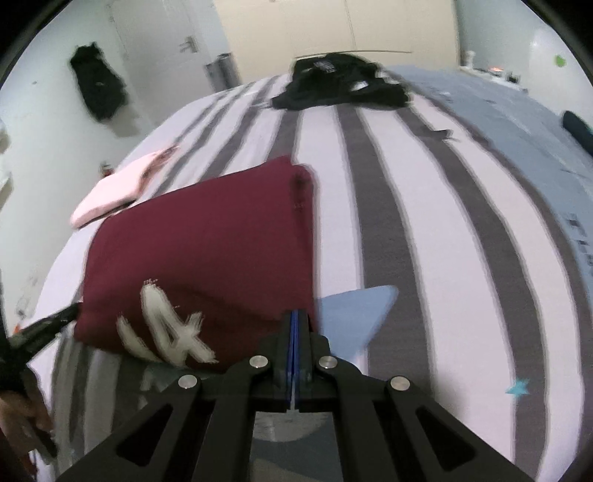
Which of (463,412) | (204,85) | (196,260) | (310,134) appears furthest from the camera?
(204,85)

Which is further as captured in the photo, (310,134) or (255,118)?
(255,118)

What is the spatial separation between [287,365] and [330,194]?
0.541 feet

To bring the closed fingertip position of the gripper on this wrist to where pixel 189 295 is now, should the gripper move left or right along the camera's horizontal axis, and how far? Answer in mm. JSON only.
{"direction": "left", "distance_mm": 69}

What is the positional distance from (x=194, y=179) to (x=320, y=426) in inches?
12.67

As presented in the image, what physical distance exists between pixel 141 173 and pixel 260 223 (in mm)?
336

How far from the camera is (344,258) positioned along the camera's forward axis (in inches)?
6.22

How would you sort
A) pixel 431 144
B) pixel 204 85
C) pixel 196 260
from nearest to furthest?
1. pixel 196 260
2. pixel 431 144
3. pixel 204 85

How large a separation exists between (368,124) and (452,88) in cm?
44.0

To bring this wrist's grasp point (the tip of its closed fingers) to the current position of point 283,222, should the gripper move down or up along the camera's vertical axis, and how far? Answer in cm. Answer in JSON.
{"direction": "up", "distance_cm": 5.8}

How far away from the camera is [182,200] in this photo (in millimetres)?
183

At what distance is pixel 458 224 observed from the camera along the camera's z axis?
152 mm

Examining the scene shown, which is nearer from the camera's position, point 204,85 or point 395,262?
point 395,262

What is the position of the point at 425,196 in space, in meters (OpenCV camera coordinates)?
(0.114, -0.052, 0.178)

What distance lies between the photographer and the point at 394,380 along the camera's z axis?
62mm

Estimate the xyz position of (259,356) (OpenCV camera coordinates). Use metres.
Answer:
(-0.014, 0.036, 0.075)

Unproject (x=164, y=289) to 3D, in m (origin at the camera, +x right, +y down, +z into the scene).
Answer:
(-0.089, 0.023, 0.132)

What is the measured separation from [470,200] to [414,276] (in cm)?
10.9

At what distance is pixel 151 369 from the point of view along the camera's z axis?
13.2cm

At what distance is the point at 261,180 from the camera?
17.8 cm

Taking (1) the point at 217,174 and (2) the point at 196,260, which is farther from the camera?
(1) the point at 217,174

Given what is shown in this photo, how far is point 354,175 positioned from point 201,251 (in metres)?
0.161

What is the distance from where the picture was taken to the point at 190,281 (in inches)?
5.23

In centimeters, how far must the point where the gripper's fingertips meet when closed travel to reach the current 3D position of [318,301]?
1.9

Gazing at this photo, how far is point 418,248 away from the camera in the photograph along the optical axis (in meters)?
0.149

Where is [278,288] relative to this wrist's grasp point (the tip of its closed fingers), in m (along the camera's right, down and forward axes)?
(-0.012, -0.017, 0.000)

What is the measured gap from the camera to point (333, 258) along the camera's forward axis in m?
0.161
